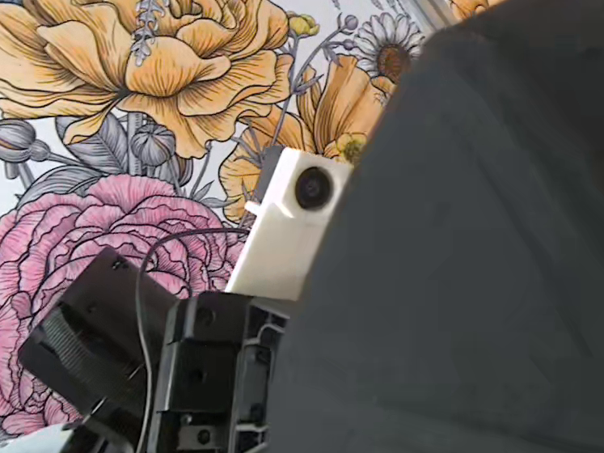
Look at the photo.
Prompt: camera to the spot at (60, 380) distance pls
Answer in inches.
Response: That's 12.6 inches.

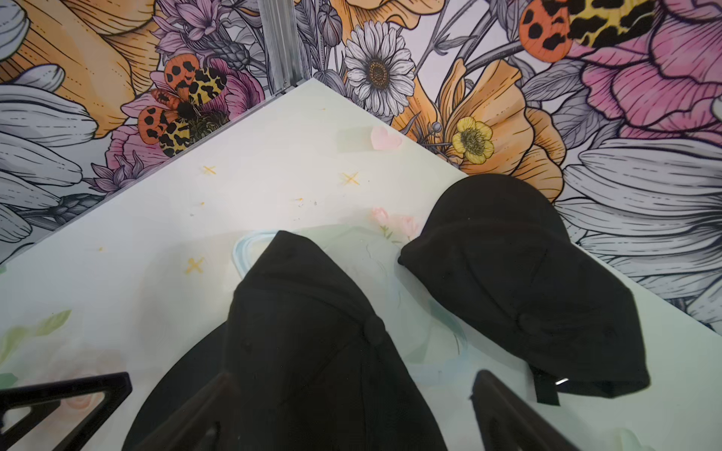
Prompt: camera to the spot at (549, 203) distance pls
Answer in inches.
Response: That's 11.8 inches.

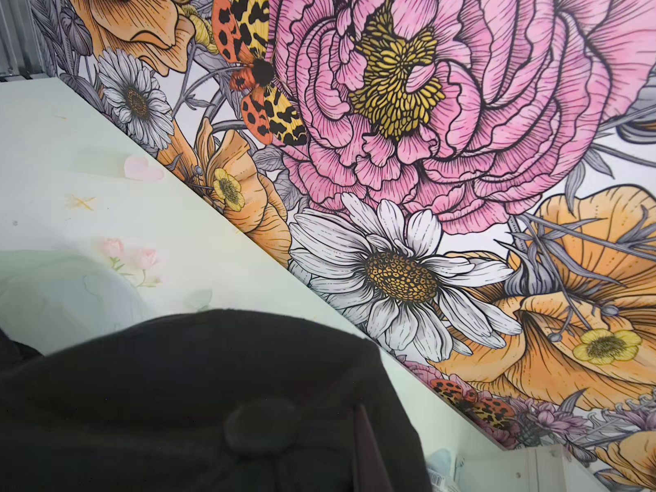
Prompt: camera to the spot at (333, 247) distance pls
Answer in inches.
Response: That's 15.9 inches.

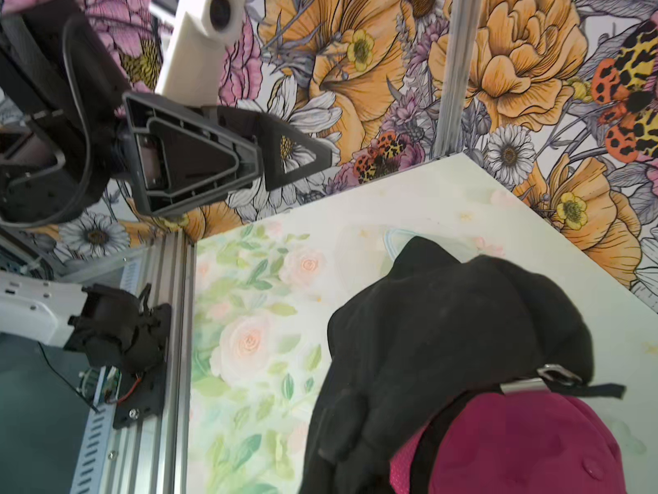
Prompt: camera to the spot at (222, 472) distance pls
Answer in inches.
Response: That's 14.2 inches.

